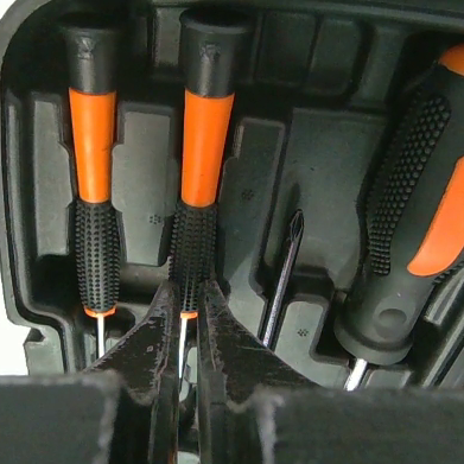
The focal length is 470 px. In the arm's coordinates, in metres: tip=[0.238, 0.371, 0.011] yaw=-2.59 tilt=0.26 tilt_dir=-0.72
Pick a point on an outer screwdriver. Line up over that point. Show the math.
Outer screwdriver: pixel (94, 197)
Going straight down, the gripper lands at: (188, 284)
Offset right in the picture ≈ -0.028 m
Offset up in the picture ≈ 0.028 m
Picture right, in the arm's axes = (cos(yaw), sin(yaw)) = (cos(-2.59), sin(-2.59)) = (-0.852, -0.524)
Picture up, in the arm's axes = (-sin(yaw), cos(yaw)) = (0.524, -0.852)
Move = offset right × picture right + offset up × picture up = -0.028 × (-0.852, -0.524) + 0.028 × (0.524, -0.852) = (0.039, -0.009) m
New position = tip + move = (0.238, 0.371) + (0.039, -0.009) = (0.277, 0.362) m
Length of the move = √(0.039² + (-0.009)²) = 0.040 m
Lined up already (within 0.02 m)? 0.040 ≥ 0.02, so no
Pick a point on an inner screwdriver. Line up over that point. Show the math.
Inner screwdriver: pixel (202, 175)
Going straight down, the gripper lands at: (188, 284)
Offset right in the picture ≈ 0.003 m
Offset up in the picture ≈ 0.038 m
Picture right, in the arm's axes = (cos(yaw), sin(yaw)) = (cos(-2.59), sin(-2.59)) = (-0.852, -0.524)
Picture up, in the arm's axes = (-sin(yaw), cos(yaw)) = (0.524, -0.852)
Move = offset right × picture right + offset up × picture up = 0.003 × (-0.852, -0.524) + 0.038 × (0.524, -0.852) = (0.017, -0.034) m
New position = tip + move = (0.238, 0.371) + (0.017, -0.034) = (0.255, 0.337) m
Length of the move = √(0.017² + (-0.034)²) = 0.038 m
Lined up already (within 0.02 m)? 0.038 ≥ 0.02, so no
